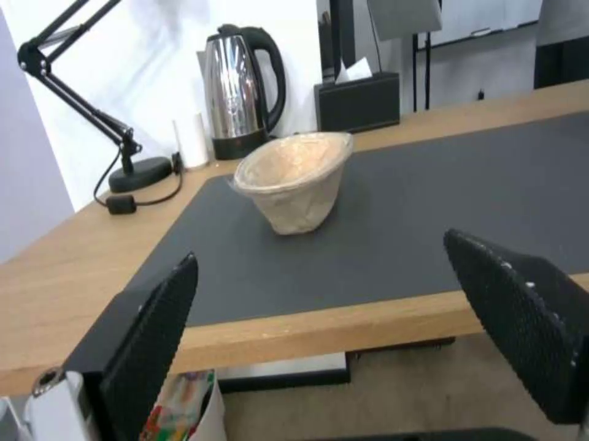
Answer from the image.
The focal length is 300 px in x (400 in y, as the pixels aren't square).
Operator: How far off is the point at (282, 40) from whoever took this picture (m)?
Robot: Roughly 0.790m.
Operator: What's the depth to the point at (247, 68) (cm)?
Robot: It's roughly 68.4cm from the lens.
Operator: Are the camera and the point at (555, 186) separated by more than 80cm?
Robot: No
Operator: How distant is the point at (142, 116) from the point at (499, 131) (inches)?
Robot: I'd say 34.7in.
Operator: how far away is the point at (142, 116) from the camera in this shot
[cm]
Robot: 85.2cm from the camera.
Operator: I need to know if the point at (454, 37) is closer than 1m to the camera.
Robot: No
